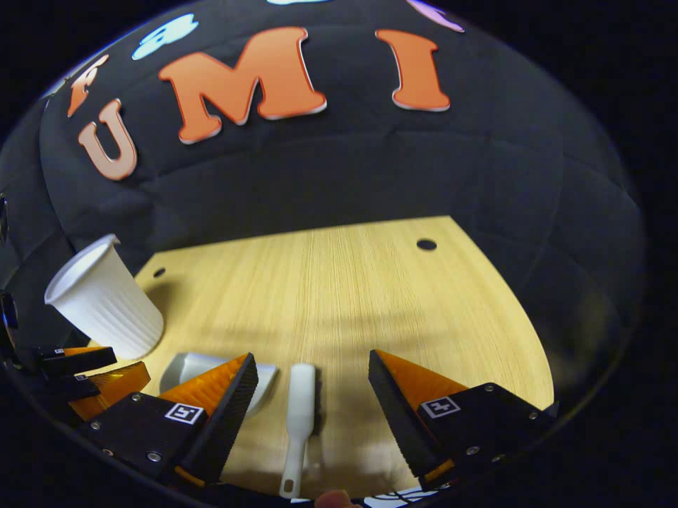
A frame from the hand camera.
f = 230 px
How far is it from the white broom seen at (301,416) over to the dustpan seen at (188,365)? Answer: about 234 millimetres
Which of these is closer to the viewer: the white broom seen at (301,416) or the dustpan seen at (188,365)? Answer: the white broom
From the camera's point of view, is point (219,226) or point (191,278) farther away? Answer: point (219,226)
From point (191,278), how far is point (464,209)? Answer: about 850 millimetres
Need depth of point (268,243) from the camera. Answer: about 660 millimetres
